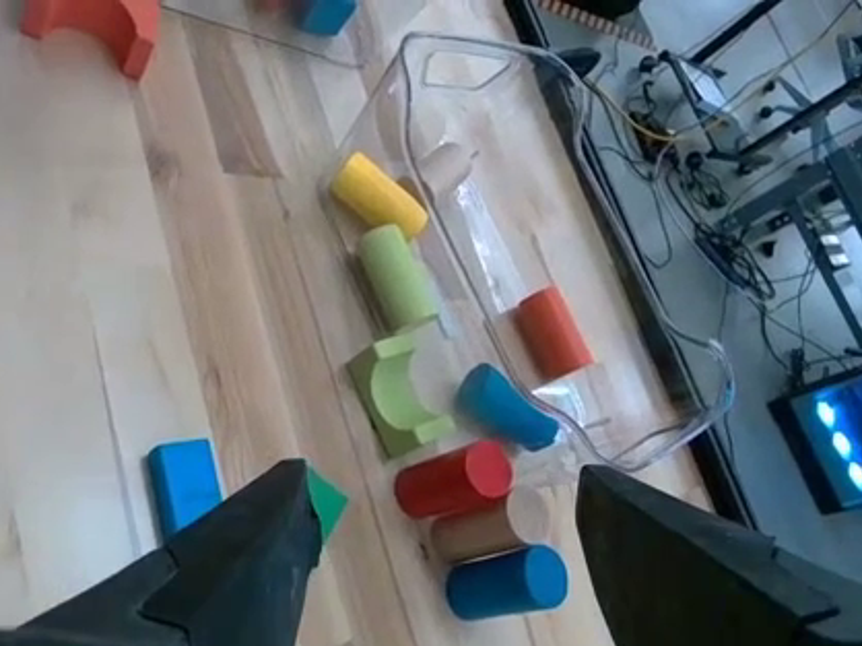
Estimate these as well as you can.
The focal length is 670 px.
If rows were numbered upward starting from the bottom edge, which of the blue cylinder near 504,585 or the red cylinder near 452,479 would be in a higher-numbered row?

the red cylinder

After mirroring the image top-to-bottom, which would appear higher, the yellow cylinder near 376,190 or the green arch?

the green arch

